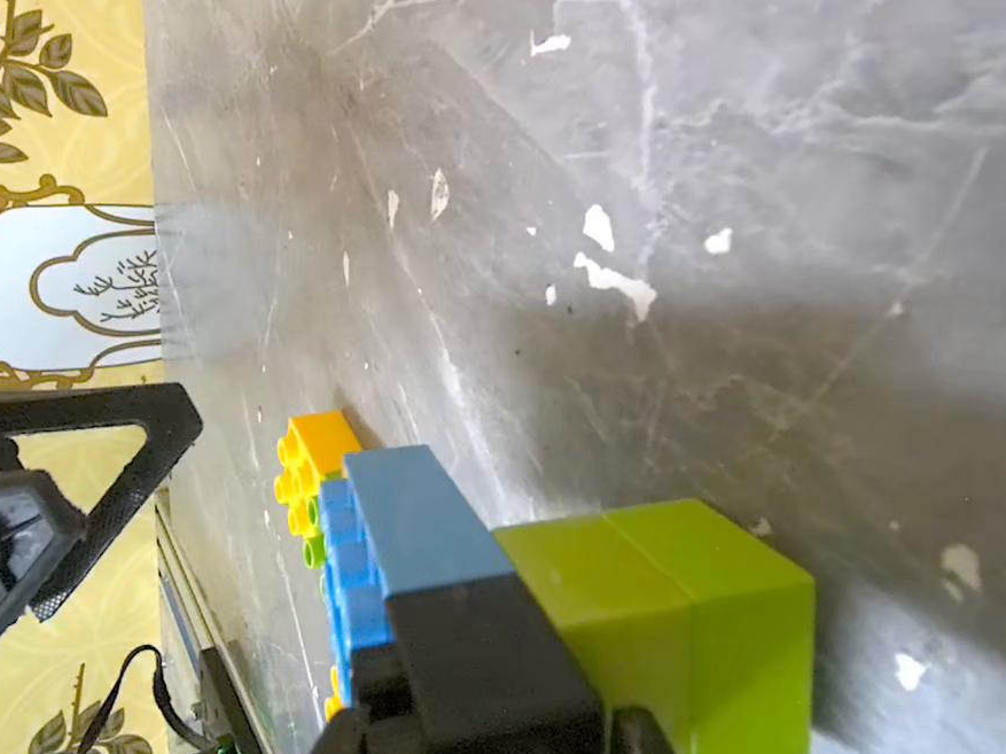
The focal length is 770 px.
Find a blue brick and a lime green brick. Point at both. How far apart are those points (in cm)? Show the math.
Blue brick: at (434, 544), depth ≈ 11.6 cm
Lime green brick: at (747, 587), depth ≈ 11.0 cm
Offset in the image plane ≈ 4.5 cm
Depth offset = 11.6 - 11.0 = 0.6 cm
Distance = √(offset in the image plane² + depth offset²) = √(4.5² + 0.6²) = 4.5 cm
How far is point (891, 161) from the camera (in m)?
0.105
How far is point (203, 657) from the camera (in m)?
0.468
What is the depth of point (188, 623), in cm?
53.4
